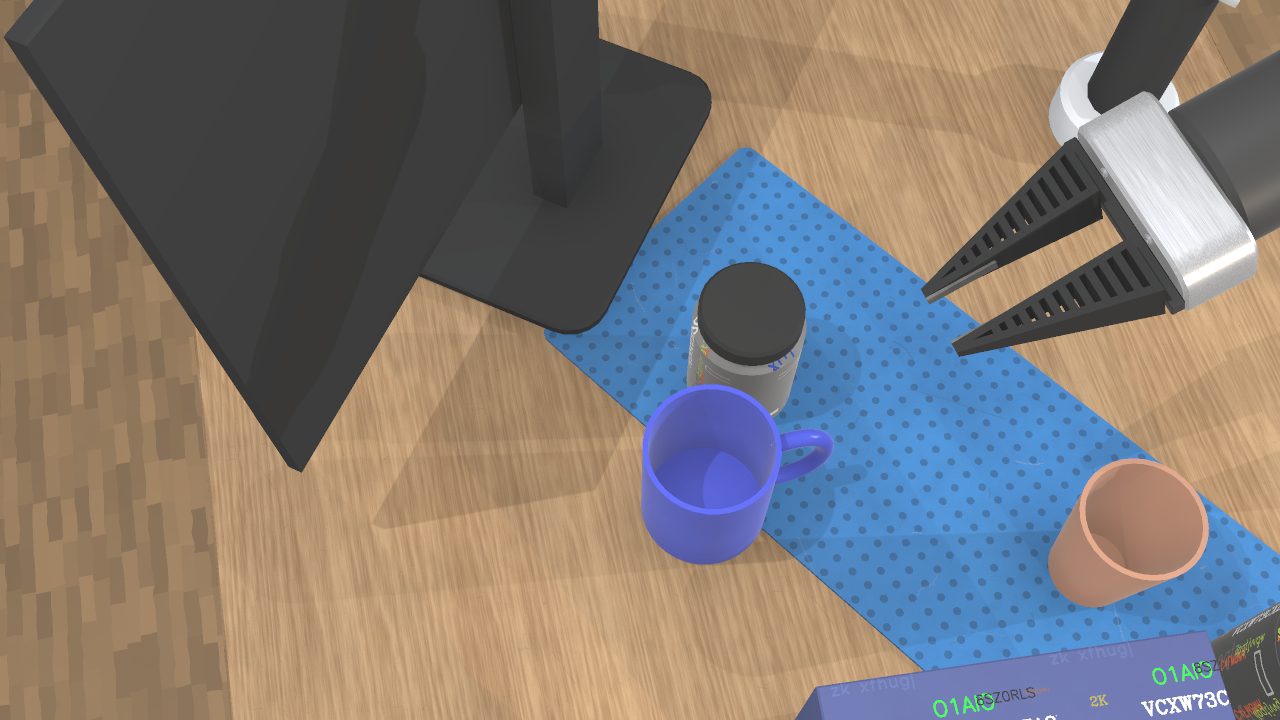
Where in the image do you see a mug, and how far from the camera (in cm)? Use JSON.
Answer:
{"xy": [716, 470], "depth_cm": 80.7}

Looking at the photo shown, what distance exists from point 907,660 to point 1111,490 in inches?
5.93

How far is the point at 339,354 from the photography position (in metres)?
0.679

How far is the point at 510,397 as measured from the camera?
83.3 centimetres

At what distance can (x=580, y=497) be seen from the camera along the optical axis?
0.806 metres

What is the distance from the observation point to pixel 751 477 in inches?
31.70

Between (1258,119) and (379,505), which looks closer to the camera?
(1258,119)

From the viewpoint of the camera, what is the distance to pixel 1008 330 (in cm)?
54.6

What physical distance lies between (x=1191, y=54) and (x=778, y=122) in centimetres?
30.5

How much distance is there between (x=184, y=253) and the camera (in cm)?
50.0

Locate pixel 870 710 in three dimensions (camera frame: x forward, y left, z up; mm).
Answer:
(545, -95, -144)

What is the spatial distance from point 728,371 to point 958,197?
0.254 metres

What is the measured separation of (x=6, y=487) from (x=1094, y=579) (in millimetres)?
1203

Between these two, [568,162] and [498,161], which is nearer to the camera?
[568,162]

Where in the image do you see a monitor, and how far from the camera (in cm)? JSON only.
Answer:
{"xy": [363, 166], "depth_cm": 61.9}

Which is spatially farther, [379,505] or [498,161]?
[498,161]

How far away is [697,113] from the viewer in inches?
35.86

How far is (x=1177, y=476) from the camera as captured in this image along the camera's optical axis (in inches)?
28.03

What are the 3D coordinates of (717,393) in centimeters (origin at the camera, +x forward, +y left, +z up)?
(73.7, -4.3, -1.9)
